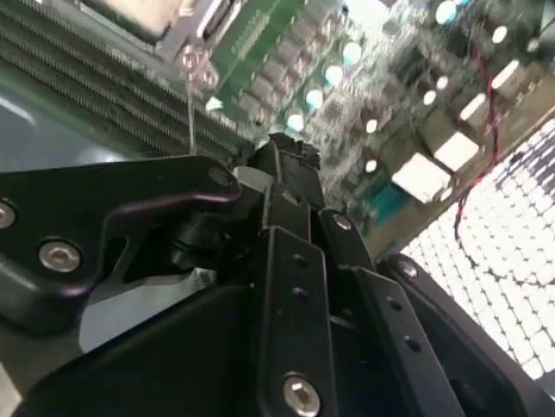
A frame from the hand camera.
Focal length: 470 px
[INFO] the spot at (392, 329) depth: 0.086m
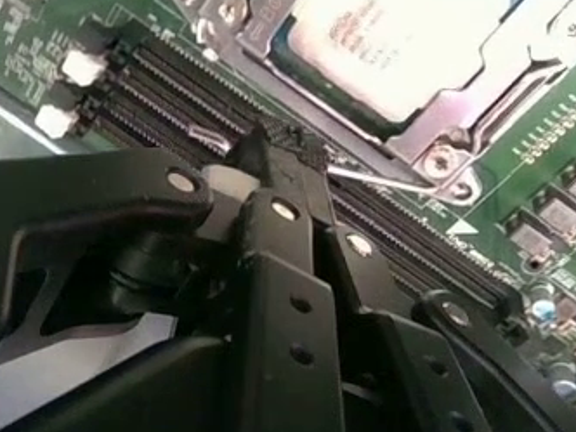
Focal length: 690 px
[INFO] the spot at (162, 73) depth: 0.194m
